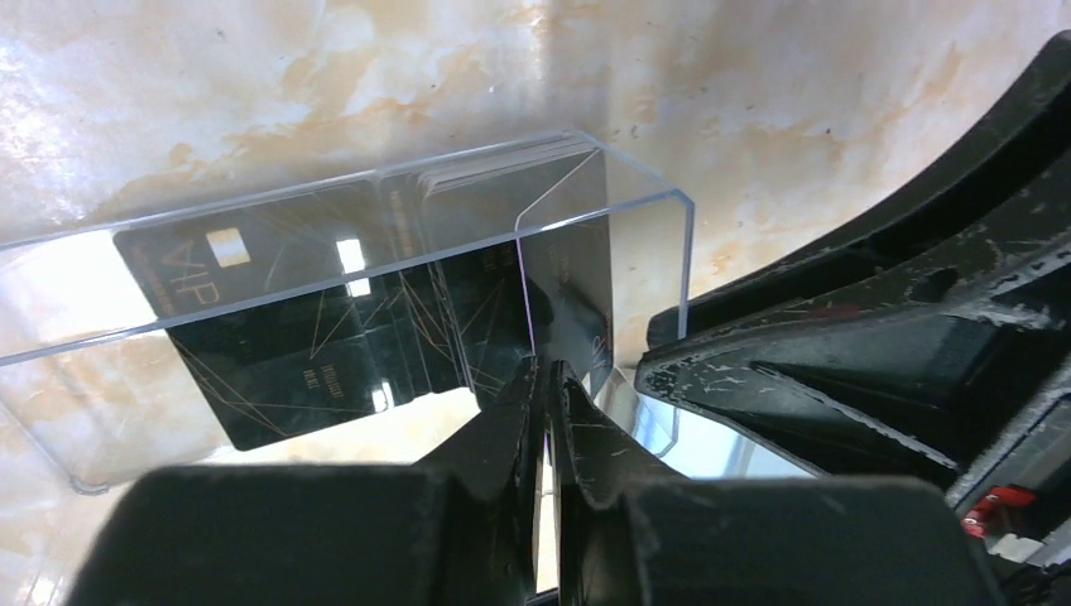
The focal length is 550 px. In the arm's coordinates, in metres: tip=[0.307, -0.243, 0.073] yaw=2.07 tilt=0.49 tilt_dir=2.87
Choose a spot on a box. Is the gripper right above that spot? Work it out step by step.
Box: at (229, 325)
Spot straight below the gripper: (487, 280)
Error right in the picture ≈ -0.084 m
Error up in the picture ≈ 0.000 m
Picture right, in the arm's axes = (cos(yaw), sin(yaw)) = (cos(2.07), sin(2.07)) = (-0.479, 0.878)
Picture up, in the arm's axes = (-sin(yaw), cos(yaw)) = (-0.878, -0.479)
Move = error right × picture right + error up × picture up = -0.084 × (-0.479, 0.878) + 0.000 × (-0.878, -0.479) = (0.040, -0.074) m
Target = tip + move = (0.307, -0.243) + (0.040, -0.074) = (0.347, -0.317) m
Length of the move = √(0.040² + (-0.074)²) = 0.084 m
Lined up (within 0.02 m)? 0.084 ≥ 0.02, so no
